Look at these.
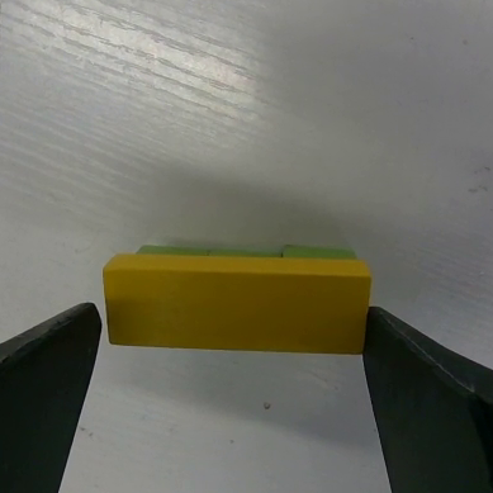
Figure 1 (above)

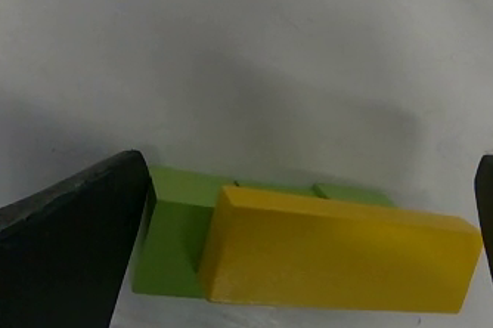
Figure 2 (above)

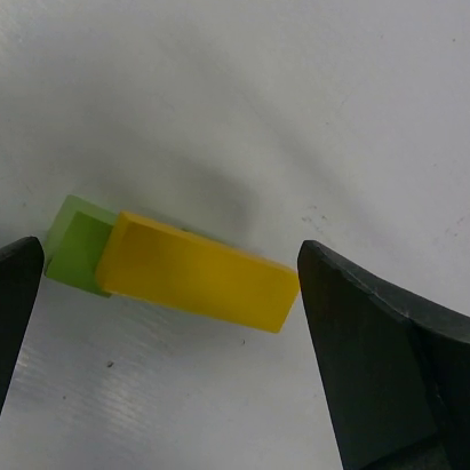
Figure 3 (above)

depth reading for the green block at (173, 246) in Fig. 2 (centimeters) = 14.4
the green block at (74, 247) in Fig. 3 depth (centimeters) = 15.0
